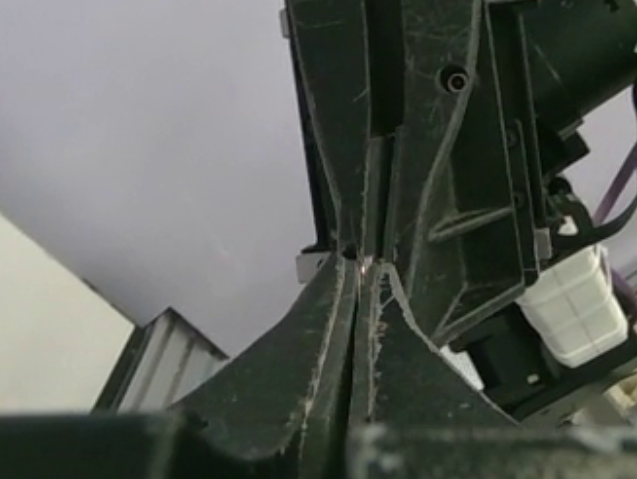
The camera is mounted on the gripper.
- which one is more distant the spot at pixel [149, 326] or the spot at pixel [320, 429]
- the spot at pixel [149, 326]
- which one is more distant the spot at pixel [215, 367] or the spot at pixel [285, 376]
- the spot at pixel [215, 367]
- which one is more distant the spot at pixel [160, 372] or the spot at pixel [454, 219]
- the spot at pixel [160, 372]
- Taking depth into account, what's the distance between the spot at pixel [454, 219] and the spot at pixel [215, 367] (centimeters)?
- 70.2 cm
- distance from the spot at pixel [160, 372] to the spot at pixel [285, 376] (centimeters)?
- 74.5 cm
